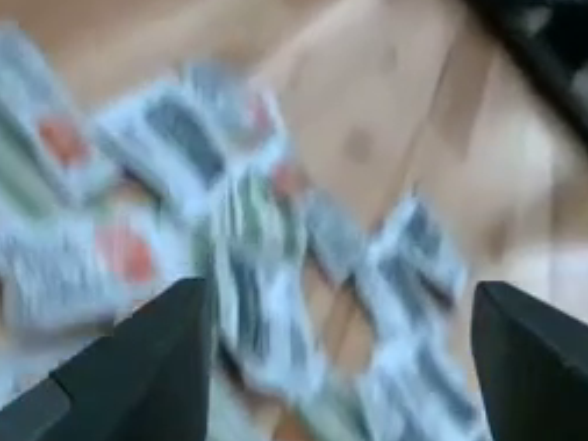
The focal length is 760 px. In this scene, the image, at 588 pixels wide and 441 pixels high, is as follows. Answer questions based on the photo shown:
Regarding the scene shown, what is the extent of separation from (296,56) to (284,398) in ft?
0.661

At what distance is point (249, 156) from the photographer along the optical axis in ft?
0.995

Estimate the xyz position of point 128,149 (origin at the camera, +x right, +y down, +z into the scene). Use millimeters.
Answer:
(-55, -24, 251)

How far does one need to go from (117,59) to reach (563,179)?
47.9 centimetres

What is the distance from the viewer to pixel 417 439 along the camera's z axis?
0.934 ft

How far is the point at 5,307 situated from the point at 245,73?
18.2 centimetres

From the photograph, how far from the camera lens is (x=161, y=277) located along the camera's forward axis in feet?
0.753

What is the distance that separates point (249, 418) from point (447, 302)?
0.539 feet

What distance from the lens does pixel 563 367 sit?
3.12 inches

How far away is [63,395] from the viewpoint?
0.224ft

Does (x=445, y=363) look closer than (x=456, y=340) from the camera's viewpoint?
Yes

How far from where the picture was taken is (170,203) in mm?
251

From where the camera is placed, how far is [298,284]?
0.925ft

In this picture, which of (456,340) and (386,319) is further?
(456,340)

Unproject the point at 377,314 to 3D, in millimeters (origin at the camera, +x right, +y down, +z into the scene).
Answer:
(34, 38, 311)

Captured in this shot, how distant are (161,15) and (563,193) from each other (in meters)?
0.426

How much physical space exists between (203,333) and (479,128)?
19.00 inches

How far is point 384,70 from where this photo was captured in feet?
1.546

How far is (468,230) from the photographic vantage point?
43.6cm

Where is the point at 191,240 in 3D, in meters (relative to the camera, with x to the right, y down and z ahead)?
(-0.034, 0.006, 0.249)
